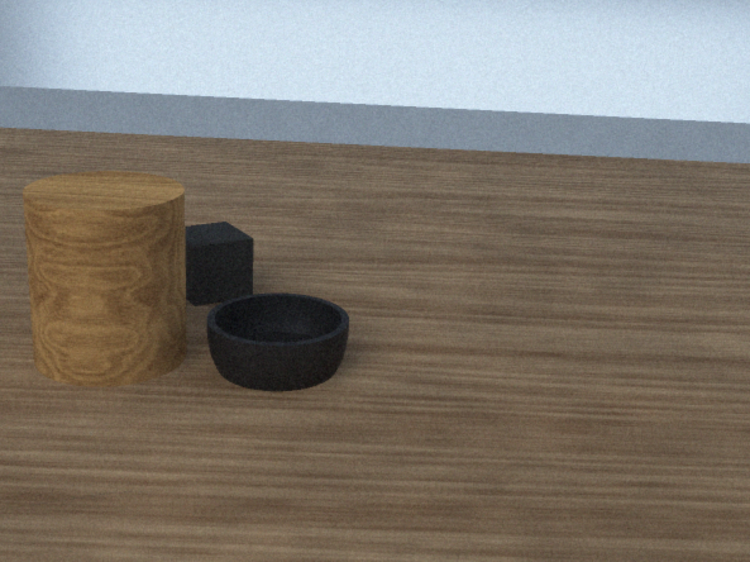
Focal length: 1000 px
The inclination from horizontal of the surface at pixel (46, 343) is 90°.
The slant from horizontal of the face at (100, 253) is 90°.
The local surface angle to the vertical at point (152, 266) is 0°.
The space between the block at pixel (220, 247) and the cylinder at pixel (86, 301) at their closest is 1.3 inches.
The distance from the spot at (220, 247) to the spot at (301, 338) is 2.9 inches.
